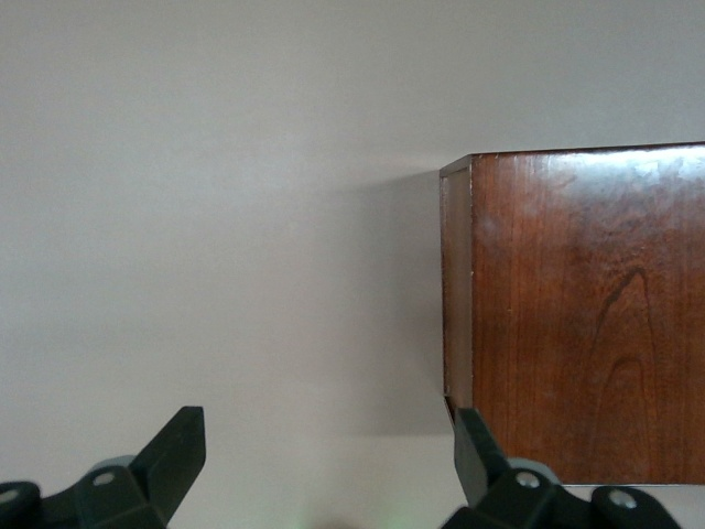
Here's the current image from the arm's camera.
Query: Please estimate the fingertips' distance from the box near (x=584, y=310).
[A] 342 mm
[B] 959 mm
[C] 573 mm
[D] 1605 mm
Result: [A] 342 mm
